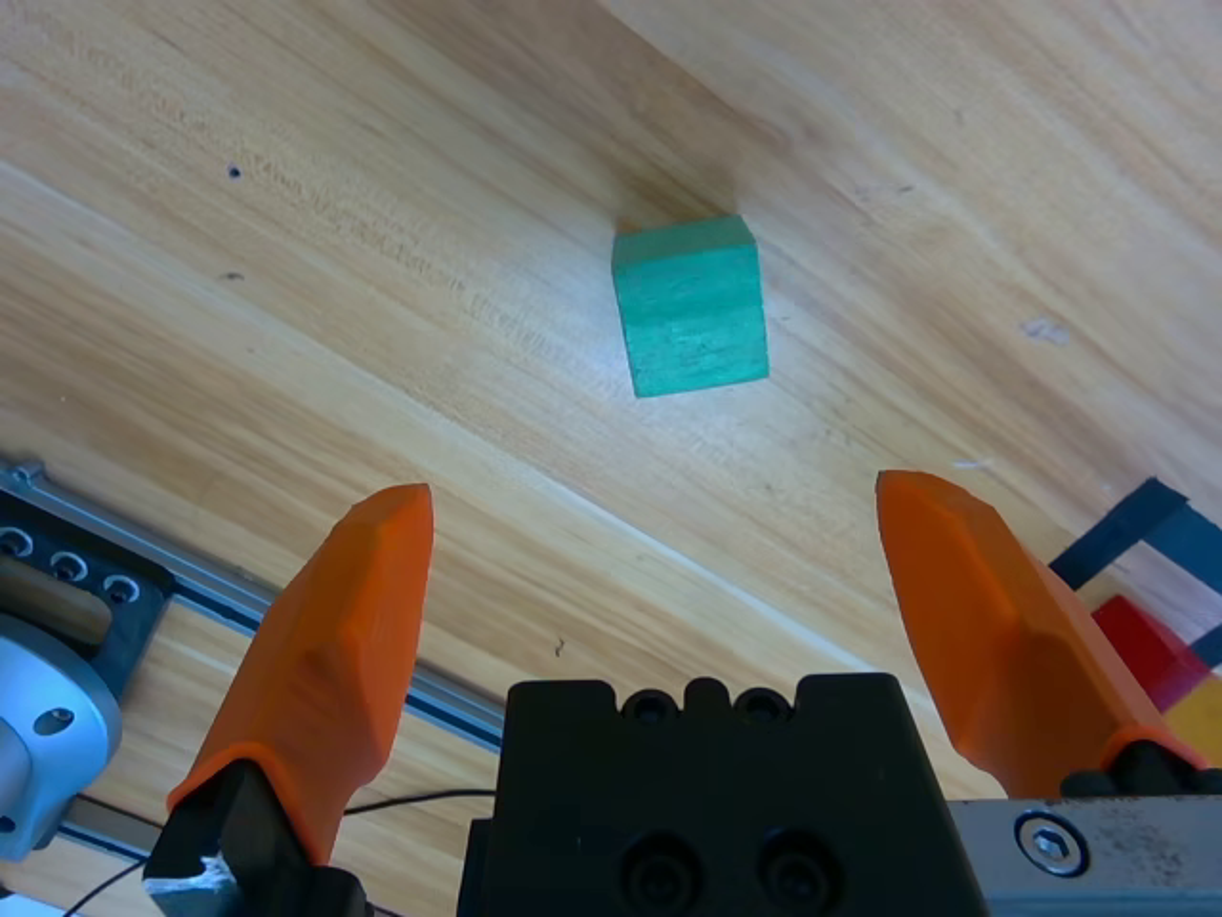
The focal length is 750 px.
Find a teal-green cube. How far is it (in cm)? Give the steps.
Location: (690, 295)
Edges: (620, 318), (759, 295)
Size in the image = √((759 - 620)² + (318 - 295)²) = 141 px
Physical size ≈ 3.9 cm
Distance from the camera = focal length × physical size / size in the image = 750 × 3.9 / 141 = 20.7 cm
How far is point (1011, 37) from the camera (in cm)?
21.0
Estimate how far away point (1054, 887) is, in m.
0.065
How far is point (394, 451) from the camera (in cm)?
28.3
